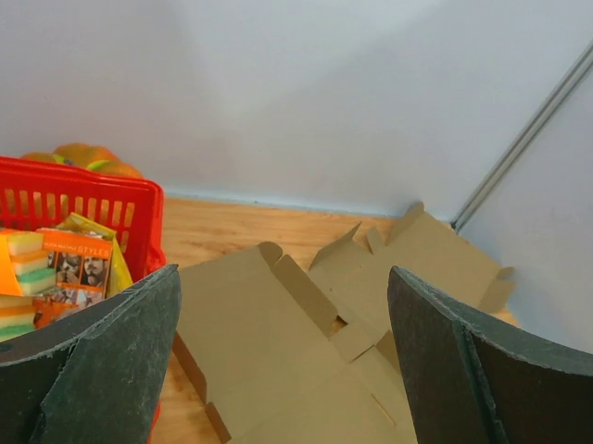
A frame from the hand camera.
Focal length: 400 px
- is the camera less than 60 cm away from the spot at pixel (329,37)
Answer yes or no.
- no
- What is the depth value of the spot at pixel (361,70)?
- about 81.1 cm
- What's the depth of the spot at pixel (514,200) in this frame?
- about 105.3 cm
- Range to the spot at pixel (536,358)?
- about 7.2 cm
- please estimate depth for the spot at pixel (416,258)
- about 99.9 cm
